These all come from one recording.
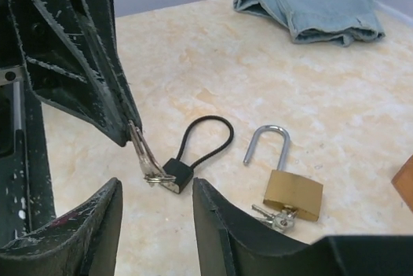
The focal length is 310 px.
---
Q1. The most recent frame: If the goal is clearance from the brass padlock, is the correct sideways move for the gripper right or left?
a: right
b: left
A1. b: left

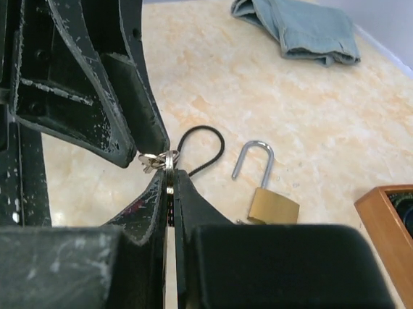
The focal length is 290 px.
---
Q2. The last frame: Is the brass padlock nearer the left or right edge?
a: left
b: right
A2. b: right

